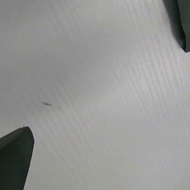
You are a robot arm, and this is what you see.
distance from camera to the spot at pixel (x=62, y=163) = 30 cm
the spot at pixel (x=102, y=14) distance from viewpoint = 25 cm
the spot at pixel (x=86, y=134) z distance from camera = 29 cm
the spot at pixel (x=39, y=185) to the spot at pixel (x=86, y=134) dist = 7 cm
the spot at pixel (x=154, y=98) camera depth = 28 cm
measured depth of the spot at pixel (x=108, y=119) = 29 cm
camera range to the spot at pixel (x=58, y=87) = 27 cm
